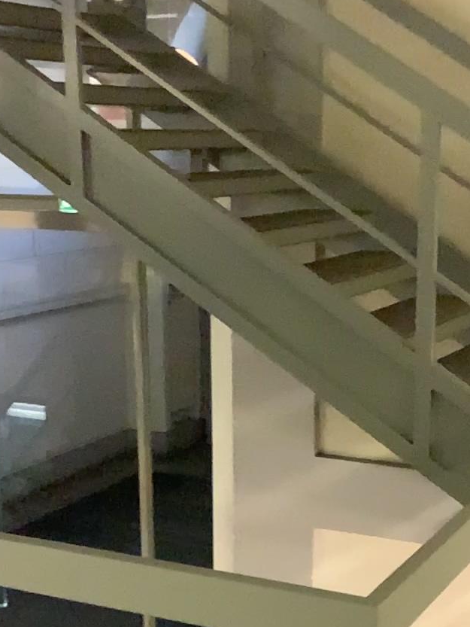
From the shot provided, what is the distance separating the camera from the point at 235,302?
4081 millimetres

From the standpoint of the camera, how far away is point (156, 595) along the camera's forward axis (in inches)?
69.1

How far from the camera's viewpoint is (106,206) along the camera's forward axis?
13.9ft

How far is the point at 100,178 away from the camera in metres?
4.21

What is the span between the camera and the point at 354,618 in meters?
1.60

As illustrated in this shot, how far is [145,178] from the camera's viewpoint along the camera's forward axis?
13.8 feet

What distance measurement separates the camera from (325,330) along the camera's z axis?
12.9 feet

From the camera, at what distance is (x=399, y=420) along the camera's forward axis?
3.86 meters

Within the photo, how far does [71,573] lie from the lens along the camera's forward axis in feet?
5.91
